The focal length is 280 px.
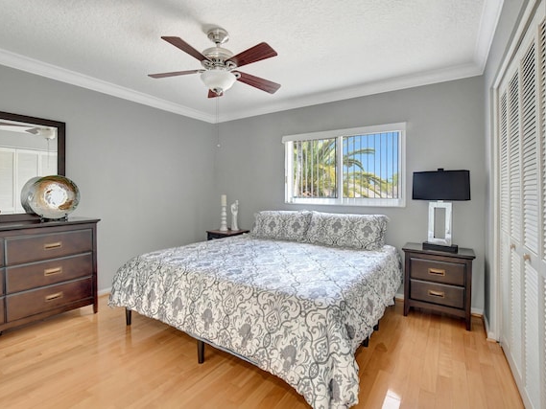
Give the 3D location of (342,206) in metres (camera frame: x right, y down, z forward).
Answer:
(0.90, 0.03, 3.69)

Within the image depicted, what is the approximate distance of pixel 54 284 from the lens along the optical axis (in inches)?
103

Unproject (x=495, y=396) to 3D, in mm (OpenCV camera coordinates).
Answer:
(1352, 1166, 1712)

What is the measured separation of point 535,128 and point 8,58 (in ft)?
13.4

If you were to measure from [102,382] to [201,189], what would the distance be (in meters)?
3.14

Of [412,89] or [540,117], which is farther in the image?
[412,89]

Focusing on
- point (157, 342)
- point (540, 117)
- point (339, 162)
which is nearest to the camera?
point (540, 117)

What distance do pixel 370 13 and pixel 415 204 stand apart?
201 centimetres

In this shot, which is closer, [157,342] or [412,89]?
[157,342]

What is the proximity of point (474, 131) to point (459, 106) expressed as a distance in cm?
31

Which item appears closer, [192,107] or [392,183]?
[392,183]

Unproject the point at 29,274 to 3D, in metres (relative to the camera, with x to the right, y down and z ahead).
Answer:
(-2.14, 0.61, 2.46)

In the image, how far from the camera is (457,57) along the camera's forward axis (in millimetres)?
2696

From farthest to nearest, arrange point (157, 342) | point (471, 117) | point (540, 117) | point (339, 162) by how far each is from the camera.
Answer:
point (339, 162)
point (471, 117)
point (157, 342)
point (540, 117)

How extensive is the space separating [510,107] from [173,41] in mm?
2263

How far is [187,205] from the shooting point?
174 inches

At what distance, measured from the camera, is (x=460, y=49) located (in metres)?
2.54

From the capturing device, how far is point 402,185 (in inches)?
128

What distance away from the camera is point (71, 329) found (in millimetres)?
2577

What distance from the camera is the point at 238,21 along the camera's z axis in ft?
7.00

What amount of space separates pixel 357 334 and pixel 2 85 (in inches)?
147

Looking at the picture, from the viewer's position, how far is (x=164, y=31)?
2258mm

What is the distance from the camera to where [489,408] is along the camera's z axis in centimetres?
161
